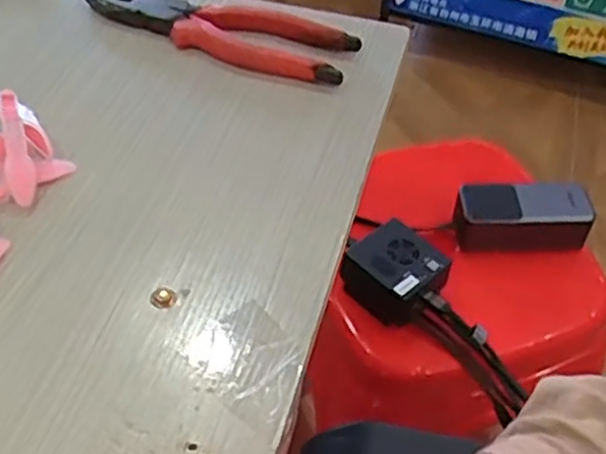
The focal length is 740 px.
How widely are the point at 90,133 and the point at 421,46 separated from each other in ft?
5.202

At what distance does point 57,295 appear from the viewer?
35.7cm

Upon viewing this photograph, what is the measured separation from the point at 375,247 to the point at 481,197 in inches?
5.05

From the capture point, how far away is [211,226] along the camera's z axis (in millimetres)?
384

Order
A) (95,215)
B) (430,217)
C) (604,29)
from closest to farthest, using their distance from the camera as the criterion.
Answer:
(95,215) < (430,217) < (604,29)

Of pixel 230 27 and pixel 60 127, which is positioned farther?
pixel 230 27

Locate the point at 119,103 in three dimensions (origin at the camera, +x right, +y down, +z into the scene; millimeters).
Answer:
(-111, -75, 447)

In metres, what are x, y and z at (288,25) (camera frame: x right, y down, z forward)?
(-0.009, -0.131, 0.482)

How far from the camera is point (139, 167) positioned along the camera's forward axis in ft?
1.340

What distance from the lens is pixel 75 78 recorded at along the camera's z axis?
1.510 feet

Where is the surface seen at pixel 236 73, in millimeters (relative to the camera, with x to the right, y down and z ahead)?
(-42, -96, 466)

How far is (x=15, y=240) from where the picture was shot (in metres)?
0.376

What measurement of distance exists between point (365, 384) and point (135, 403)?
0.381m

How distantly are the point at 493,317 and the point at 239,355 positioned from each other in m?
0.486

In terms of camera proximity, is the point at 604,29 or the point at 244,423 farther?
the point at 604,29

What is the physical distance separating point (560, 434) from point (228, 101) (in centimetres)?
26.6

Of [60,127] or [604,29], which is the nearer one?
[60,127]

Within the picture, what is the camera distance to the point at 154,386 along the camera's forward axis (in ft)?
1.063

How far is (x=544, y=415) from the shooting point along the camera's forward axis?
32.2cm

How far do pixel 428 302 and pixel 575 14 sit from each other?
127.9 centimetres

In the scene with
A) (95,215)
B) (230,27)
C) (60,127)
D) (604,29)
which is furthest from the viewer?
(604,29)

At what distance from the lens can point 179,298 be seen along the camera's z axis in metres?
0.354

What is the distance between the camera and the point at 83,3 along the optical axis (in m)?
0.516
